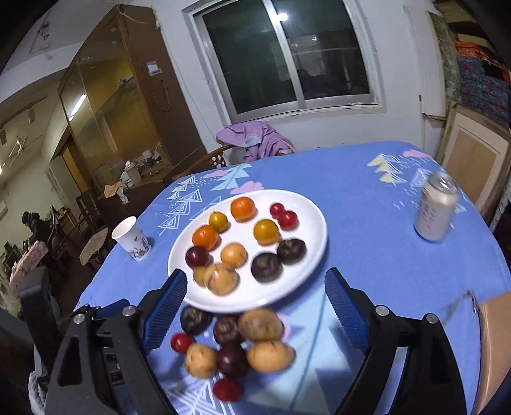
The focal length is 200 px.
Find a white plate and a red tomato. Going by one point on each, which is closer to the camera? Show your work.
White plate: pixel (251, 294), depth ≈ 24.4 cm
Red tomato: pixel (288, 221), depth ≈ 31.4 cm
Compare the depths: 24.4 < 31.4
Answer: white plate
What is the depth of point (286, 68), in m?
1.081
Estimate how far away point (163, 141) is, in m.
1.086
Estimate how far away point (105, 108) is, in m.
1.015
